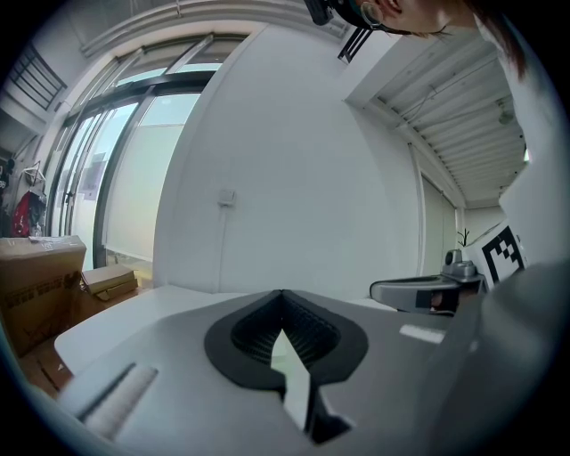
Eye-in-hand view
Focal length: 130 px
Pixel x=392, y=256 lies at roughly 941 mm from the camera.
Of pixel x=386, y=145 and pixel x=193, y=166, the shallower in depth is pixel x=193, y=166.
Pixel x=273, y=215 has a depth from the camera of 735 mm.
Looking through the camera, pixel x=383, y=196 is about 949 mm away.
